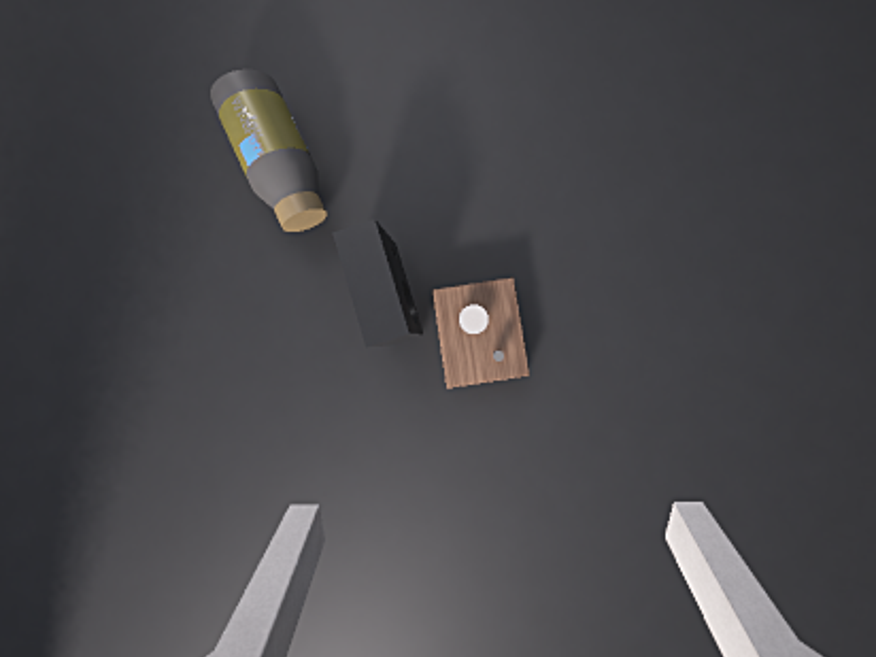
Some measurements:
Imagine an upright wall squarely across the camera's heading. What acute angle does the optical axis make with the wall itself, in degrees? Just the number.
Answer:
5
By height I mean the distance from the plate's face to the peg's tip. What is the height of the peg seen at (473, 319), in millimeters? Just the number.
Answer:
9
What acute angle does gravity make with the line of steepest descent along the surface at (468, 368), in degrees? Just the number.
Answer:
90
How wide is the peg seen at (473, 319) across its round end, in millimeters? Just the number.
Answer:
19
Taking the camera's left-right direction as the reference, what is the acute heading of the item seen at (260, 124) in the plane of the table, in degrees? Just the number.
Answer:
64
